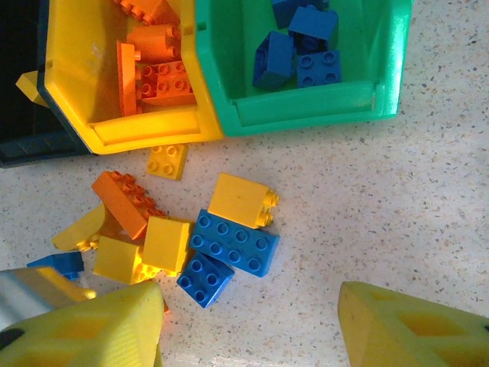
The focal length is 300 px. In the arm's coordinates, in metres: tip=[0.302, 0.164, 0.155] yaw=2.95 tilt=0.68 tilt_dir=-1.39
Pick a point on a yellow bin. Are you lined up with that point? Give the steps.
Yellow bin: pixel (72, 69)
Spot straight below the gripper: (302, 260)
Gap right in the picture ≈ -0.162 m
Gap up in the picture ≈ 0.149 m
Picture right, in the arm's axes = (cos(yaw), sin(yaw)) = (cos(2.95), sin(2.95)) = (-0.982, 0.190)
Picture up, in the arm's axes = (-sin(yaw), cos(yaw)) = (-0.190, -0.982)
Move = gap right × picture right + gap up × picture up = -0.162 × (-0.982, 0.190) + 0.149 × (-0.190, -0.982) = (0.131, -0.177) m
Goal = tip + move = (0.302, 0.164) + (0.131, -0.177) = (0.433, -0.013) m
Distance to move = √(0.131² + (-0.177)²) = 0.220 m
Lined up (within 0.02 m)? 0.220 ≥ 0.02, so no
